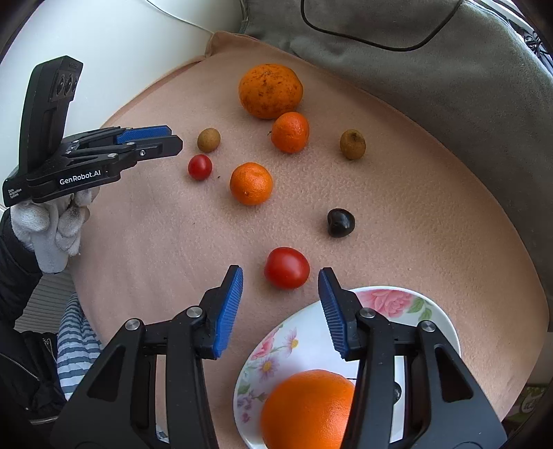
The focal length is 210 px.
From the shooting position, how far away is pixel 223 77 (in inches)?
10.71

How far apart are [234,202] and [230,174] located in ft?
0.11

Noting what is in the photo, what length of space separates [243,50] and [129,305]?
412 millimetres

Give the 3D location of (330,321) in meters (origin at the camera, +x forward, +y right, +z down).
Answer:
(0.089, 0.024, 0.048)

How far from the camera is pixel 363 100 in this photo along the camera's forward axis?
22.9 centimetres

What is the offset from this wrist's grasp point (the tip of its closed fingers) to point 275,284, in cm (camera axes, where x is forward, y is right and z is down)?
(2.0, -0.3, 1.2)

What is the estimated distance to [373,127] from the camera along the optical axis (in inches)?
8.43

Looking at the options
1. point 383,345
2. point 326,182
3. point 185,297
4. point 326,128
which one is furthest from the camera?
point 326,128

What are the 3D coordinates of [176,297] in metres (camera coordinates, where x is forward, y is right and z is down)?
(0.161, -0.088, 0.068)

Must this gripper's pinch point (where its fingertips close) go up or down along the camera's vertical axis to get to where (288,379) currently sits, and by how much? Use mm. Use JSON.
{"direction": "down", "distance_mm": 67}

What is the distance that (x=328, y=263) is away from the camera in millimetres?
168

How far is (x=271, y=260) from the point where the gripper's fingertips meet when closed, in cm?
2.4

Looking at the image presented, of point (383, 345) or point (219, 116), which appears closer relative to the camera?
point (383, 345)

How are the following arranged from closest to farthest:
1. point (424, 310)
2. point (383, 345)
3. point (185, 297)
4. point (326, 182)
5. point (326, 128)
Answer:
point (383, 345)
point (424, 310)
point (185, 297)
point (326, 182)
point (326, 128)

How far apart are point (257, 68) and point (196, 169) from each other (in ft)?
0.44

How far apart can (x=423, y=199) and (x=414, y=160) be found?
4.7 centimetres

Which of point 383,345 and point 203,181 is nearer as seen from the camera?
point 383,345

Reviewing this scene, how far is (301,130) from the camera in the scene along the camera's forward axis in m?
0.18

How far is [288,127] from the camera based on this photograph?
0.18 metres

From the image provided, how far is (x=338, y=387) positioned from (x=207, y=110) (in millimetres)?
313

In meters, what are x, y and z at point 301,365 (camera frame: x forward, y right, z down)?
(0.129, 0.017, 0.108)

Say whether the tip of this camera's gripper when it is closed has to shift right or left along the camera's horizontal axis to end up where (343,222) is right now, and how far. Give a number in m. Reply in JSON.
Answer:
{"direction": "right", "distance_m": 0.050}

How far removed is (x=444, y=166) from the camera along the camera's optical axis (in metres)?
0.19

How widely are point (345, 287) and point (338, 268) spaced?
1.7 centimetres

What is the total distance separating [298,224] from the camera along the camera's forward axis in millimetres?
182

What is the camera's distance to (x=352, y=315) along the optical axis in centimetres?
7.7

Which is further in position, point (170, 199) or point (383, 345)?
point (170, 199)
